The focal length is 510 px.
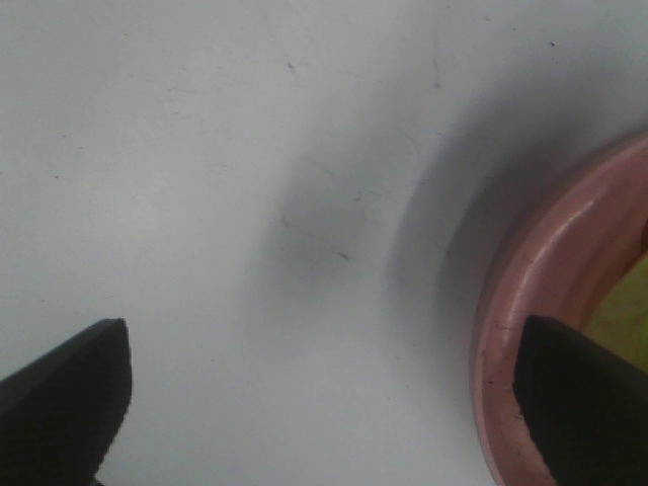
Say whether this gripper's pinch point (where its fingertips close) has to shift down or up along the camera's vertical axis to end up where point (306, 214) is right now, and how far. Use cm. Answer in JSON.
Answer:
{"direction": "up", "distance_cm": 3.5}

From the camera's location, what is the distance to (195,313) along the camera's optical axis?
0.725ft

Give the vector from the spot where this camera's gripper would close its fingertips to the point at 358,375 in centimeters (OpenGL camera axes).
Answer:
(1.6, -3.7, -10.8)

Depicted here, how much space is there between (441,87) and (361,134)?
0.121ft

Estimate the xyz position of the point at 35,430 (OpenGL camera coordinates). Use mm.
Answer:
(-47, -34, -83)

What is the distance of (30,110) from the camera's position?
0.20 m

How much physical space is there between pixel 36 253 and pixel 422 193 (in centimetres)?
16.4

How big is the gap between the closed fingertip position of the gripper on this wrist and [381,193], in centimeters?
10.5

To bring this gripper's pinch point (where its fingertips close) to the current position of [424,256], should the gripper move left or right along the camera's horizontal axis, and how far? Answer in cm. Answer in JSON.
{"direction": "right", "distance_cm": 4.3}

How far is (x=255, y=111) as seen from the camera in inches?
8.08

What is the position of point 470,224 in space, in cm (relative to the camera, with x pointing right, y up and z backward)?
(6.2, 0.0, -21.6)

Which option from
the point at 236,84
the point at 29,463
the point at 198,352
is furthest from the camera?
the point at 198,352

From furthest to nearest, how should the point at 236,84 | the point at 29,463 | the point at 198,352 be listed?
1. the point at 198,352
2. the point at 236,84
3. the point at 29,463

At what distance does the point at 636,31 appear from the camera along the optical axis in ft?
0.67

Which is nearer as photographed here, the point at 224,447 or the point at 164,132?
the point at 164,132

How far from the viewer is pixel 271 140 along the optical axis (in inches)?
8.17

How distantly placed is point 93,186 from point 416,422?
0.17 meters

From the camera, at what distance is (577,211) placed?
0.21 m

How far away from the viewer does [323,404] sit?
0.759 feet

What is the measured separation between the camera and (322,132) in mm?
207

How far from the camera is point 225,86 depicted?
20.3cm

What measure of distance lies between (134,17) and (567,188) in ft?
0.62

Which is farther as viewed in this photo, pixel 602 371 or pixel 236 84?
pixel 236 84

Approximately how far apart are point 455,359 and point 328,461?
0.08 metres

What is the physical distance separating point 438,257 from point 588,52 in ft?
0.33

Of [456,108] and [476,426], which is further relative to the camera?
[476,426]

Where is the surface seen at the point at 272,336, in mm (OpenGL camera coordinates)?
(-23, -50, -224)
